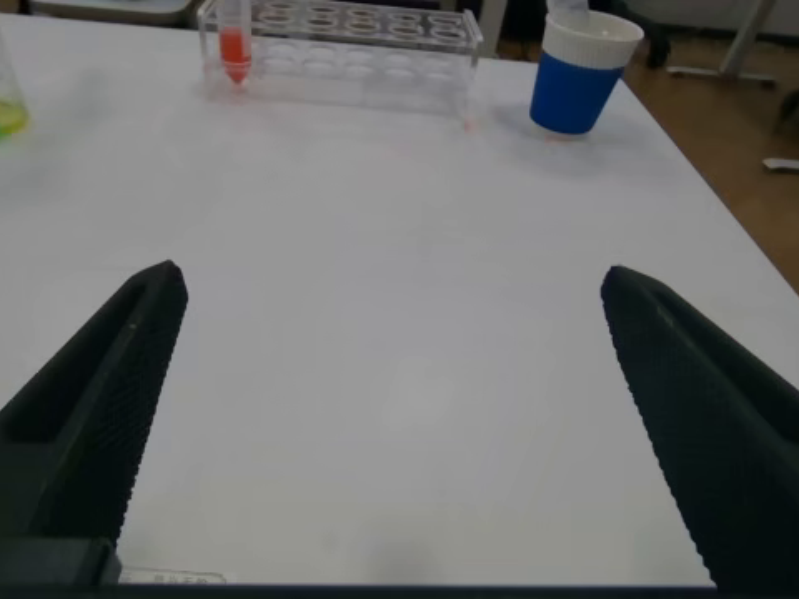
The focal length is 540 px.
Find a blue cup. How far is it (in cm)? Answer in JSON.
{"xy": [588, 42], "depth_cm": 41.9}
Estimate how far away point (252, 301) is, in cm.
31.3
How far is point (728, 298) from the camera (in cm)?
35.0
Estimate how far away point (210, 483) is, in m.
0.233
